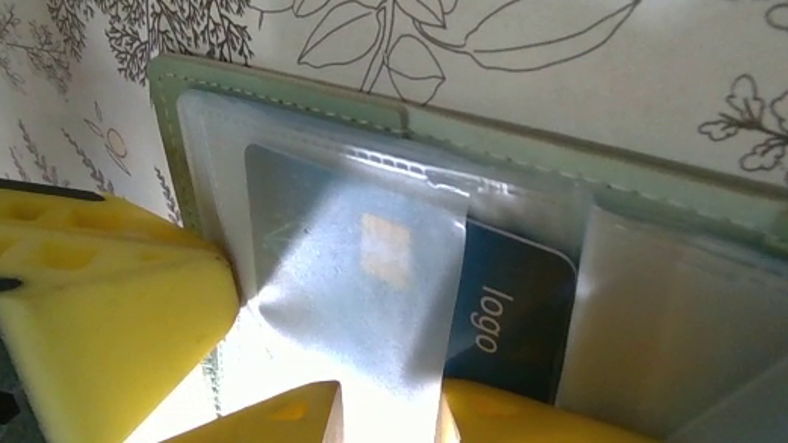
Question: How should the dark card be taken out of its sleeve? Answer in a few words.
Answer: Grip its exposed end and slide it out gently.

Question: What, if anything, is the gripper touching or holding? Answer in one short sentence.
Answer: The gripper seems to be touching the green-edged holder with clear plastic pockets, though it's hard to tell whether it has a grip on it.

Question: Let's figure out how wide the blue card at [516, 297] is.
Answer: 0.6 inches.

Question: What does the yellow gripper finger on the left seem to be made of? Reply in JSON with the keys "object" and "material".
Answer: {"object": "yellow gripper finger", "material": "plastic"}

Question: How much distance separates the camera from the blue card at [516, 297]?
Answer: 3.0 inches.

